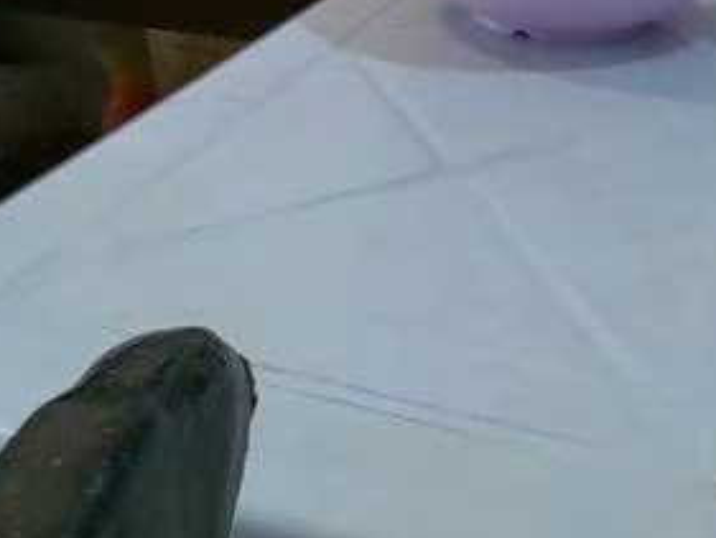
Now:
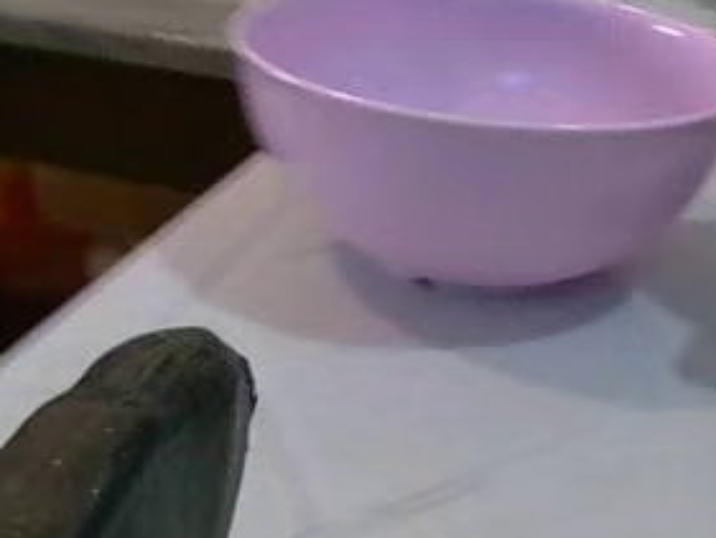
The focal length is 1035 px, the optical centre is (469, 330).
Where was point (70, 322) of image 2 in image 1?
[237, 66]
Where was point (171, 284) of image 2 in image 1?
[308, 40]
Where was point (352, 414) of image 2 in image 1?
[464, 109]
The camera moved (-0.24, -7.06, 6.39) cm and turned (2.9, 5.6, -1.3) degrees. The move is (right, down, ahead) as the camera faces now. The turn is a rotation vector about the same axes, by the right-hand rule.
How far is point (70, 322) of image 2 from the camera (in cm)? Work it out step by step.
In image 1: (237, 66)
Lens distortion: small
Corrected for the turn = (237, 66) rotated by (-2.9, -5.6, 1.3) degrees = (137, 108)
Parallax in y = 108 - 322 = -214 px
Pixels from centre = 108 - 330 = -222 px
Depth = (focal length * move down - pixels from centre * move ahead) / parallax = (1035 * (-7.06) - (-222) * 6.39) / (-214) = (-7307.1 - (-1418.58)) / (-214) = -5888.52 / (-214) = 27.5 cm
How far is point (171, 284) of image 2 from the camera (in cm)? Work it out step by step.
In image 1: (308, 40)
Lens distortion: small
Corrected for the turn = (308, 40) rotated by (-2.9, -5.6, 1.3) degrees = (211, 86)
Parallax in y = 86 - 284 = -198 px
Pixels from centre = 86 - 330 = -244 px
Depth = (focal length * move down - pixels from centre * move ahead) / parallax = (1035 * (-7.06) - (-244) * 6.39) / (-198) = (-7307.1 - (-1559.16)) / (-198) = -5747.94 / (-198) = 29.0 cm
